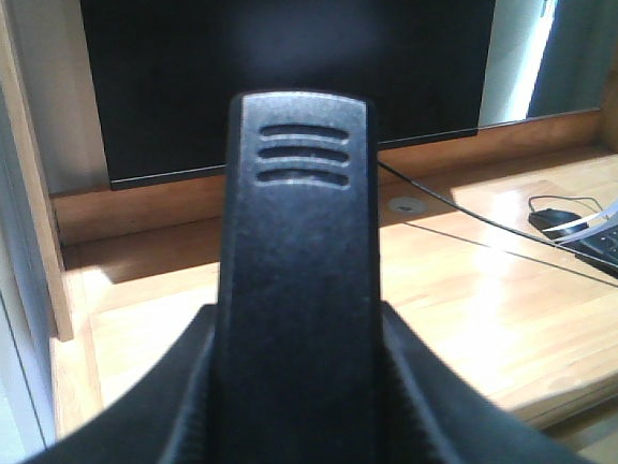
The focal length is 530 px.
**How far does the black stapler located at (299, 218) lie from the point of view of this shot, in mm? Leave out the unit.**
105

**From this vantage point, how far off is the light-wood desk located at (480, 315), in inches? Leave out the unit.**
26.6

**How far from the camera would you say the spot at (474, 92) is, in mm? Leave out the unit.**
777

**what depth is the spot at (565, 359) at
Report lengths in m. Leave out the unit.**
0.614

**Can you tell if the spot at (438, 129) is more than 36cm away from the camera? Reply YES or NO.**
YES.

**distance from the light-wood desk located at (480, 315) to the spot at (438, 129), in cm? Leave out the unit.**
27.5

